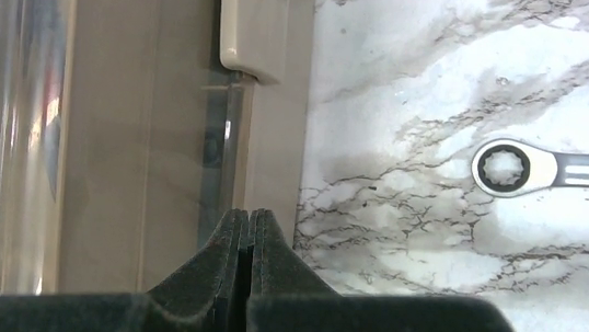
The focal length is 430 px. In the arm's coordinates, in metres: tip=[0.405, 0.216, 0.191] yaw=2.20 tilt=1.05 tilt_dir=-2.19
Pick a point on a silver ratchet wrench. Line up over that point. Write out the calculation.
Silver ratchet wrench: pixel (545, 169)
Going straight down, the gripper lands at: (380, 212)
Offset right in the image ≈ 0.100 m
Offset up in the image ≈ 0.026 m
Image right, in the arm's axes = (cos(yaw), sin(yaw)) = (cos(2.20), sin(2.20)) = (-0.589, 0.808)
Image up, in the arm's axes = (-sin(yaw), cos(yaw)) = (-0.808, -0.589)
Move = offset right * image right + offset up * image up = 0.100 * (-0.589, 0.808) + 0.026 * (-0.808, -0.589) = (-0.080, 0.065) m
Target = tip + move = (0.405, 0.216) + (-0.080, 0.065) = (0.325, 0.281) m
Length of the move = sqrt((-0.080)^2 + 0.065^2) = 0.103 m
Lined up already (within 0.02 m)? 0.103 >= 0.02, so no
